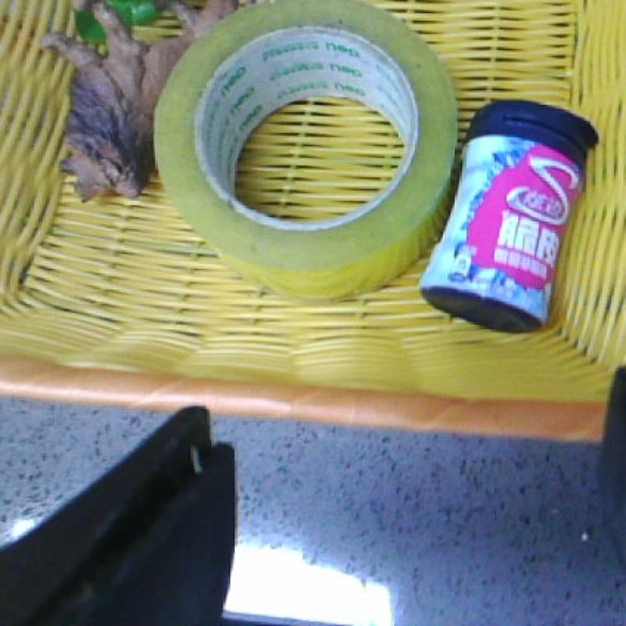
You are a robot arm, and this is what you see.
Accounting for perspective, the smaller of the pink label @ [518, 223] and the tape is the pink label.
To place the ginger-like root at the tape, the robot would have to move it horizontally to the right in the image.
If the robot picked up the ginger-like root, it would carry it to the pink label by moving it to the right in the frame.
Vertical direction of the pink label from the ginger-like root in the frame: down
the on-screen vertical direction for getting the pink label to the tape is up
